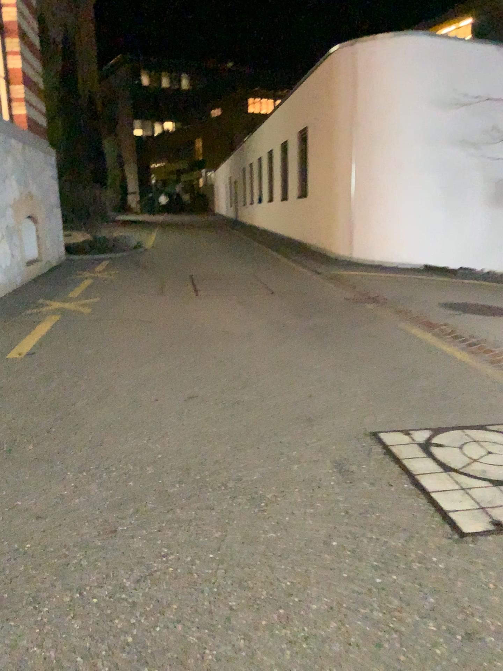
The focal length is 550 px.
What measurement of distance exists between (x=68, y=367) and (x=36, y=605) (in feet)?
9.05

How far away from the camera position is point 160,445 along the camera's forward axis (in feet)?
10.5

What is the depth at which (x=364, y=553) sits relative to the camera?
2.24 meters

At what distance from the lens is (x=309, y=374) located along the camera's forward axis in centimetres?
439

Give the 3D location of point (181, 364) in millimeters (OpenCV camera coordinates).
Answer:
(-575, 299, 4582)

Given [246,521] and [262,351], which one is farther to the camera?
[262,351]

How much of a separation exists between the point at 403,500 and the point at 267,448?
0.85 m

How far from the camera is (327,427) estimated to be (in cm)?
348

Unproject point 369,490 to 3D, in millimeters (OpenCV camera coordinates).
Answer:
(581, 790, 2707)

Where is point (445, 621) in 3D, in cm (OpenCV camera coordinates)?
(67, 100, 189)

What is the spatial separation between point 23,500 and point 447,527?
6.37 ft

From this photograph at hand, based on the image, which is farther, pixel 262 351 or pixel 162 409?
pixel 262 351

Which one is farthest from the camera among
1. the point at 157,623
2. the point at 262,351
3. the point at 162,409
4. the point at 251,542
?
the point at 262,351

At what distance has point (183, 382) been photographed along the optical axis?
13.8 feet

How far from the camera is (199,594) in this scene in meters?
2.01

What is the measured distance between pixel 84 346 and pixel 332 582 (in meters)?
3.48

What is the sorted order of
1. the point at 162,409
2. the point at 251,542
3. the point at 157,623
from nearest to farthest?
the point at 157,623, the point at 251,542, the point at 162,409

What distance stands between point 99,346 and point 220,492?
8.65 feet

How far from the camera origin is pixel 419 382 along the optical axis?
423 centimetres

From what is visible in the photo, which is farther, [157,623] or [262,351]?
[262,351]

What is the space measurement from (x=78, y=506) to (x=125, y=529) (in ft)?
1.04

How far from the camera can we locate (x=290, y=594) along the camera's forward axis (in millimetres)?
2012

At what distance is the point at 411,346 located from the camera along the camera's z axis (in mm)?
4938
